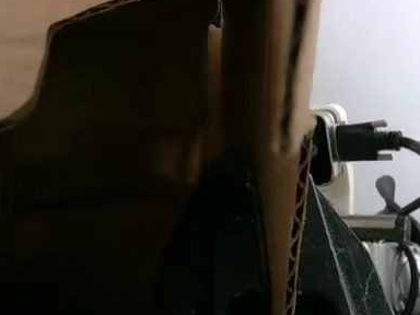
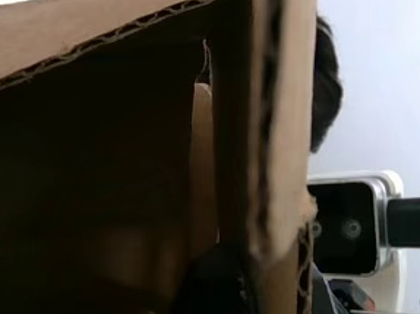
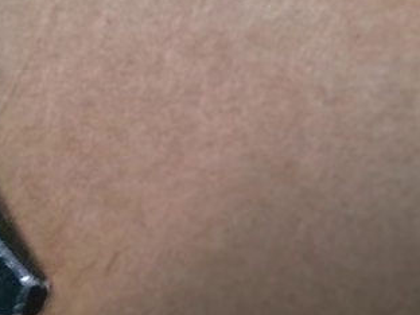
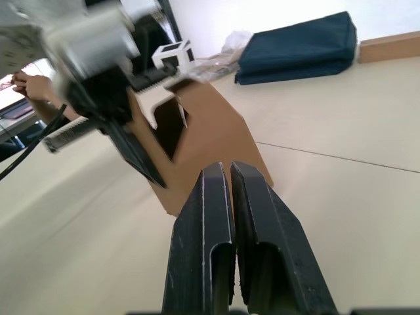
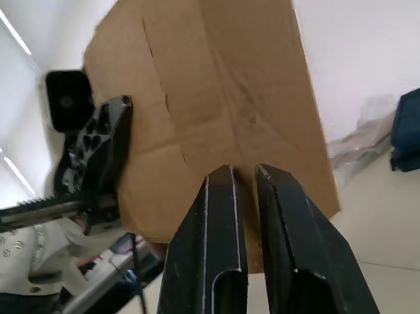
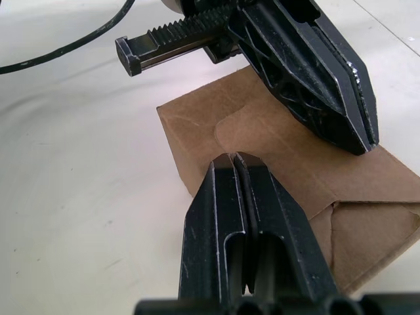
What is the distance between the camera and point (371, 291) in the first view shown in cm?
Approximately 6.6 cm.
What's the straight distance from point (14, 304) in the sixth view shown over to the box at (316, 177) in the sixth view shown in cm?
About 15.5 cm apart.
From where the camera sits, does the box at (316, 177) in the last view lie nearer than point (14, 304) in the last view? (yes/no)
yes
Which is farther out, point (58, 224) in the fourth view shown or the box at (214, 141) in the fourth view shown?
Looks like point (58, 224) in the fourth view shown.
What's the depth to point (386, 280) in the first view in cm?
About 29.1 cm.
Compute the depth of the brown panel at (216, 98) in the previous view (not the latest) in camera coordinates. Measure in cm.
It's about 10.1 cm away.
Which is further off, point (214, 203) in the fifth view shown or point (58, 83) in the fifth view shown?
I think point (58, 83) in the fifth view shown.
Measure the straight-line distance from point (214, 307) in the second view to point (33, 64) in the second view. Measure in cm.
3.6 cm
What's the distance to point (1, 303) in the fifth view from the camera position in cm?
The depth is 24.3 cm.
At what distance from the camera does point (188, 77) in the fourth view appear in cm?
Looks like 19.1 cm.
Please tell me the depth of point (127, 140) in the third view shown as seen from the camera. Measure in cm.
I'd say 6.2 cm.
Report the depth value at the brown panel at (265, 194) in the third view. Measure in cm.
5.0 cm or so.
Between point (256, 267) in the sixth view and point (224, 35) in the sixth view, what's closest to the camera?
It looks like point (256, 267) in the sixth view is nearer.
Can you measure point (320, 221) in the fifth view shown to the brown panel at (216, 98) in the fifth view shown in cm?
The distance is about 5.1 cm.
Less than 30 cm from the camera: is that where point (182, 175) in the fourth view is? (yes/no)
yes
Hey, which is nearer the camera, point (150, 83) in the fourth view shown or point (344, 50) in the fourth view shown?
Point (150, 83) in the fourth view shown is in front.
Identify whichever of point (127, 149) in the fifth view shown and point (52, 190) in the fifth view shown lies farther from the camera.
It would be point (52, 190) in the fifth view shown.
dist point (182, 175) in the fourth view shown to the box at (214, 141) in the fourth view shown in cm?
Around 3.3 cm.
